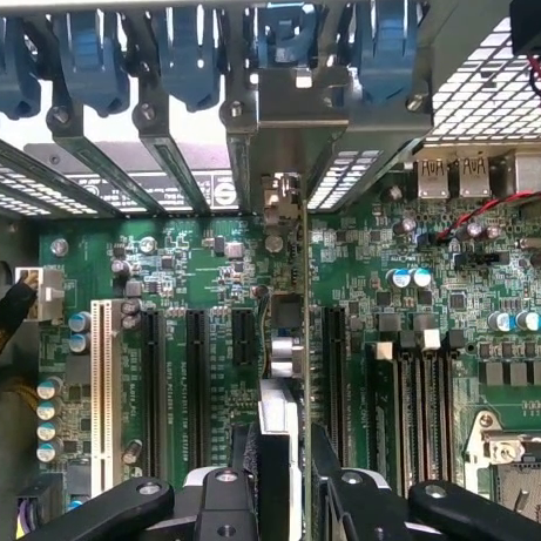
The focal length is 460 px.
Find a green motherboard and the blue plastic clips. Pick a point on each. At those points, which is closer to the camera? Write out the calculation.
Green motherboard: pixel (209, 272), depth ≈ 21.5 cm
Blue plastic clips: pixel (189, 49), depth ≈ 9.2 cm
Compare the depths: 9.2 < 21.5
Closer to the camera: blue plastic clips
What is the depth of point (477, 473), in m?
0.204
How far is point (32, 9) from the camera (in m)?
0.067
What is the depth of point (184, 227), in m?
0.217
